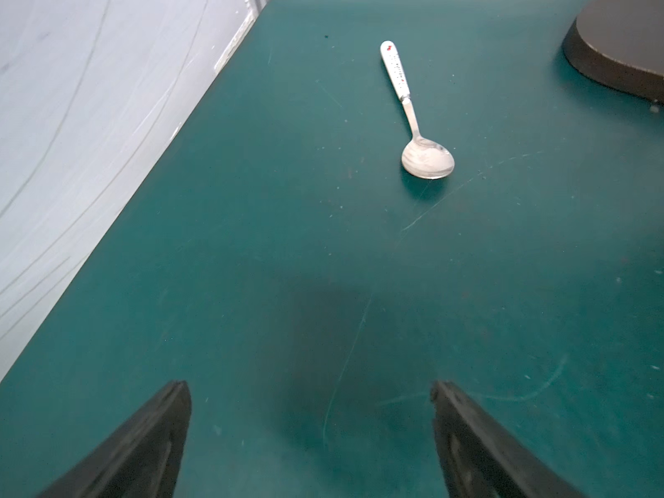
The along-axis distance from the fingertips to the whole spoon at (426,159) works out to 147 mm.
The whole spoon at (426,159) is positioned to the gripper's right.
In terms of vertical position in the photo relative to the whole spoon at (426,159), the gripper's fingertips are further down.
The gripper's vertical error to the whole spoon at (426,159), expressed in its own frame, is 46 mm up.
